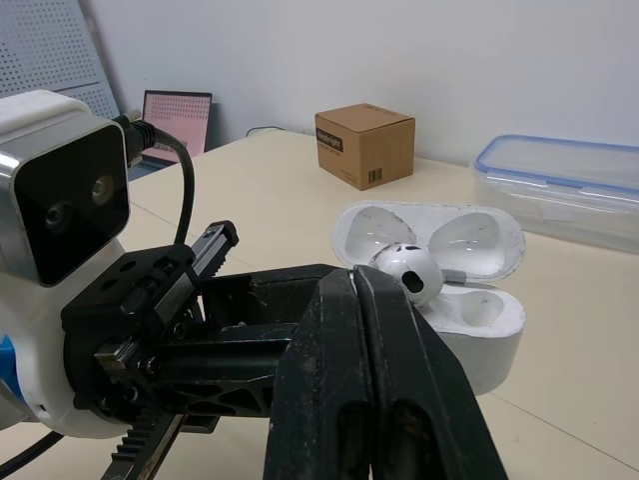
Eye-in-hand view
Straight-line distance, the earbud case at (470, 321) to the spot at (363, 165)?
~0.547 m

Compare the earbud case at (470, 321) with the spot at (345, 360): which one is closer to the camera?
the spot at (345, 360)

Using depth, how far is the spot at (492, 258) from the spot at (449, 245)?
~0.012 m

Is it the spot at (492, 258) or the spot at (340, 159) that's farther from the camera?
the spot at (340, 159)

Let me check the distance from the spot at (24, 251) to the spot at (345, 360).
~0.102 m

